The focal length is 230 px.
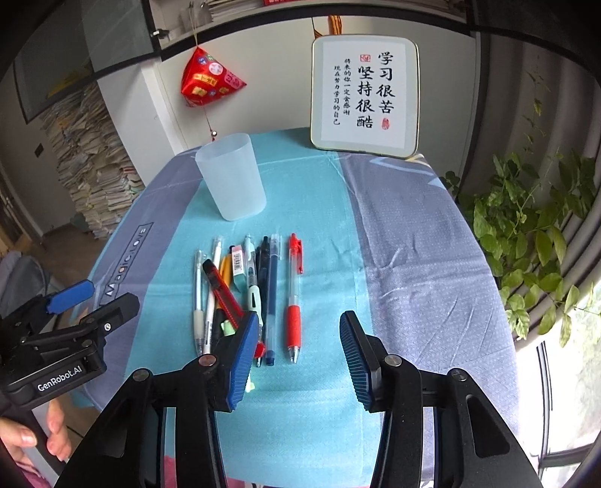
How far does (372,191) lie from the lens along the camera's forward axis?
0.980 feet

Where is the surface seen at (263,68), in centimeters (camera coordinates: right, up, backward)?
(-10.6, 56.3, -52.0)

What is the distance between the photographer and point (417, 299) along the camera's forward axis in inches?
7.52

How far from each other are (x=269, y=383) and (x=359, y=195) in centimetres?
25.1

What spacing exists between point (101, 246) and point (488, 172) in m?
2.23

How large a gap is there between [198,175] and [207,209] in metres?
0.14

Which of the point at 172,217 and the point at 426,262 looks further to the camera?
the point at 172,217

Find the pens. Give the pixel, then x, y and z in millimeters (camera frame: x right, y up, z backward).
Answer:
[253, 299], at (-39, -37, -195)

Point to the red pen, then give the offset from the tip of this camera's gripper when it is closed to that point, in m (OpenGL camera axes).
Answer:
(294, 297), offset (-0.005, -0.001, -0.081)

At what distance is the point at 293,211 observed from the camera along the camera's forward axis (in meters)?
0.29

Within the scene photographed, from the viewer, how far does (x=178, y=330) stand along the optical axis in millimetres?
205

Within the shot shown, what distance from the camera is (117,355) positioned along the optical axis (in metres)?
0.19

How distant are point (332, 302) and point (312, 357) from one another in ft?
0.17

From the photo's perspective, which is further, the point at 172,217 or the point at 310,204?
the point at 172,217

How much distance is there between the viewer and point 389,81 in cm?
28.8

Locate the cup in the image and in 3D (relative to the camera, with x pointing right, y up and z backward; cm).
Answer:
[232,177], at (-7.6, 9.2, -25.0)

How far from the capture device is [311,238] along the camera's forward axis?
0.26m

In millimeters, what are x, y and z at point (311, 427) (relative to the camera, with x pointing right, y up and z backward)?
(10, -127, -138)

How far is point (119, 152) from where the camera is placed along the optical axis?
751 mm

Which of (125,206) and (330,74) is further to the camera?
(125,206)
